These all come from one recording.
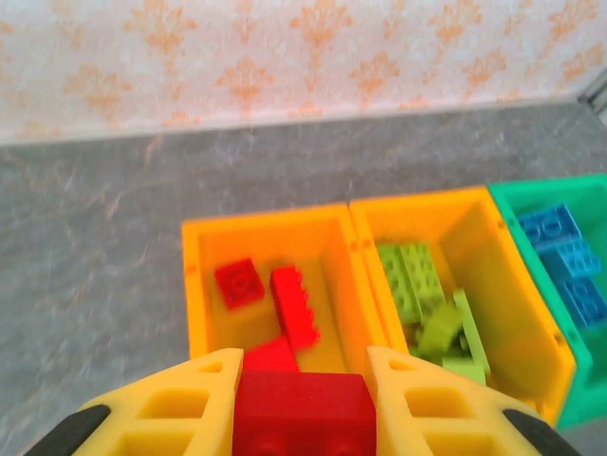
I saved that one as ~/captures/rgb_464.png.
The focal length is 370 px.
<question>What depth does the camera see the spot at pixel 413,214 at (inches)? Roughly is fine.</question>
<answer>12 inches.</answer>
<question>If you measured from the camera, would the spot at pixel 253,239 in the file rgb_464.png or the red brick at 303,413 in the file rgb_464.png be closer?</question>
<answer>The red brick at 303,413 in the file rgb_464.png.</answer>
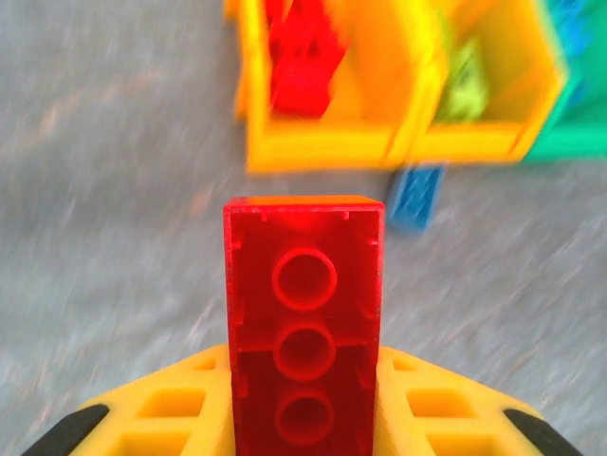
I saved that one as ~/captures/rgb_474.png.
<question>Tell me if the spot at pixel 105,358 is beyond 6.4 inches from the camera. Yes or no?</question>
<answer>Yes.</answer>
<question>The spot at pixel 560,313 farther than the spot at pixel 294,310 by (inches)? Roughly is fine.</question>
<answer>10 inches.</answer>
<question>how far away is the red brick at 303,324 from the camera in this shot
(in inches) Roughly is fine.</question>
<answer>3 inches.</answer>
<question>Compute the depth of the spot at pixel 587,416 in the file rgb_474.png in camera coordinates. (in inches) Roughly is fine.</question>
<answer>13 inches.</answer>
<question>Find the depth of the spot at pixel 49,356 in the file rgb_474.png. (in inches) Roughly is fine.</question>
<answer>9 inches.</answer>
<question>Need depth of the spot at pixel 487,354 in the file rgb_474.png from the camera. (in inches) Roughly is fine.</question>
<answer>12 inches.</answer>
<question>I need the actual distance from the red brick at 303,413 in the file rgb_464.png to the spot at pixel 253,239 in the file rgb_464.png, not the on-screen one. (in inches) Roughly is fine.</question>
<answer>8 inches.</answer>
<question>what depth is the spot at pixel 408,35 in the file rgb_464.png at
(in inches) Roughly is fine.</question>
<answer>15 inches.</answer>
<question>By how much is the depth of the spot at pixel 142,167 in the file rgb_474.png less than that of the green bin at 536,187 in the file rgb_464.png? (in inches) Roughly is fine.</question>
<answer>2 inches.</answer>
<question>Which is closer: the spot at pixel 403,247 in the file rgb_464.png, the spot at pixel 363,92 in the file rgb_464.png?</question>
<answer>The spot at pixel 403,247 in the file rgb_464.png.</answer>
